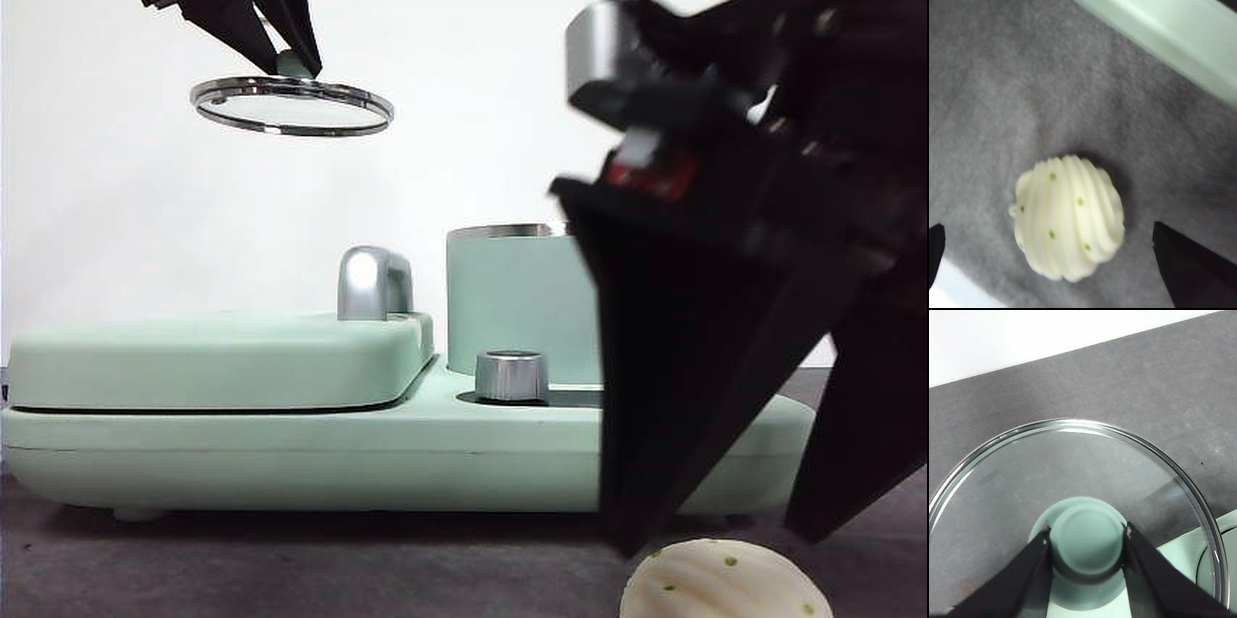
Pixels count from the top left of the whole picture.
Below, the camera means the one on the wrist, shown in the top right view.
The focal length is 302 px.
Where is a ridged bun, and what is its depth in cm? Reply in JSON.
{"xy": [1070, 217], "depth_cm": 13.5}
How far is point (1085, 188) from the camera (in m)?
0.137
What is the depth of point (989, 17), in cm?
16.4
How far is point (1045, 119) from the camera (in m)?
0.160
